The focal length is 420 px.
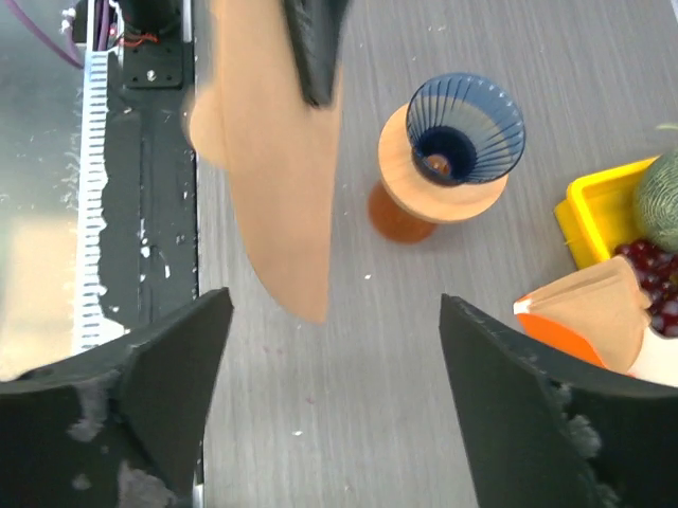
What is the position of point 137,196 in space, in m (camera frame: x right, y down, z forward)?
(-0.235, -0.066, 0.477)

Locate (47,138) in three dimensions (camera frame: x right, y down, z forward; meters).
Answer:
(-0.345, -0.136, 0.482)

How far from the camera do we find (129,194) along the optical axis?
0.476 metres

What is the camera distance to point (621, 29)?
602 mm

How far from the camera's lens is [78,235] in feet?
1.511

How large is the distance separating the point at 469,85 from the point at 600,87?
365 mm

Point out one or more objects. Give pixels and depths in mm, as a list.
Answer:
- dark blue ribbed dripper (466,127): 367 mm
- coffee filter (277,160): 134 mm
- orange-brown stand (425,196): 359 mm

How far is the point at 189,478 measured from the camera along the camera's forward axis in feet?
0.376

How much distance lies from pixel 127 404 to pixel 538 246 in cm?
52.0

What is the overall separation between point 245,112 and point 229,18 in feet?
0.076

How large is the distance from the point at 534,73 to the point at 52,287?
2.167 feet

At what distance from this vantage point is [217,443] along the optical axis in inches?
16.87

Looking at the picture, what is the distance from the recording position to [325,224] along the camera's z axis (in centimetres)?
17.7

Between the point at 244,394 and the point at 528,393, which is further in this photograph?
the point at 244,394

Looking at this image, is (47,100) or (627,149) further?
(627,149)

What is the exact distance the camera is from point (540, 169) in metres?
0.537

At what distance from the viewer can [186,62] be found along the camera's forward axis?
0.522m

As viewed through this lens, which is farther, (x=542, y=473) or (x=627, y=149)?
(x=627, y=149)
